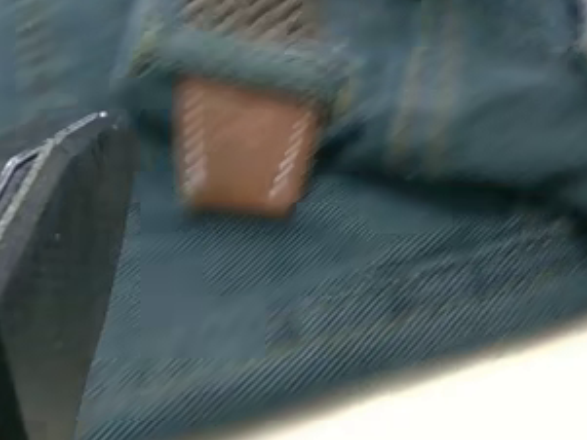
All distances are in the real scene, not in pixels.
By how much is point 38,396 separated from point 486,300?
12.2 cm

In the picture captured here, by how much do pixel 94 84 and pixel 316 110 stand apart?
0.206 ft

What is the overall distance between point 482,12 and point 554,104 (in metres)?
0.029

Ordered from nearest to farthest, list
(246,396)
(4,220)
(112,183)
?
1. (4,220)
2. (112,183)
3. (246,396)

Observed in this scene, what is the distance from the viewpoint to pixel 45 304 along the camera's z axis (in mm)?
71

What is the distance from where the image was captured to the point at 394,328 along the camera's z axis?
0.170 m

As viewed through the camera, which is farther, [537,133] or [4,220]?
[537,133]

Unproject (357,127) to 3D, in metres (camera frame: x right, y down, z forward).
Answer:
(0.015, -0.021, 0.174)

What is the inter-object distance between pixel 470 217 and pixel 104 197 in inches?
4.16

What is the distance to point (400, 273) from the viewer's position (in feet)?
0.571

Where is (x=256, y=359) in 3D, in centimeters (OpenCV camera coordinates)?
(-0.8, 2.9, 16.7)

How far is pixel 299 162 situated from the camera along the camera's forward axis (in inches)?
6.85

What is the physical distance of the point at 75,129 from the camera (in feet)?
0.276

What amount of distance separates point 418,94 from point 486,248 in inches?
1.52

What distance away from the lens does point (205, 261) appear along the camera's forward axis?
0.175 meters

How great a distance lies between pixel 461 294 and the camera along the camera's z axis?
17.3cm

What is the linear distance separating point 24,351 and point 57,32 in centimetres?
16.0

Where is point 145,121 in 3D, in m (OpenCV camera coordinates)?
(-0.035, -0.023, 0.181)

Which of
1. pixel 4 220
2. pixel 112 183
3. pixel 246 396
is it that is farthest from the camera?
pixel 246 396

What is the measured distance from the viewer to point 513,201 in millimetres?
173

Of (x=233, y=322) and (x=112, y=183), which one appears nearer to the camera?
(x=112, y=183)

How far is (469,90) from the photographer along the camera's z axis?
17.3cm
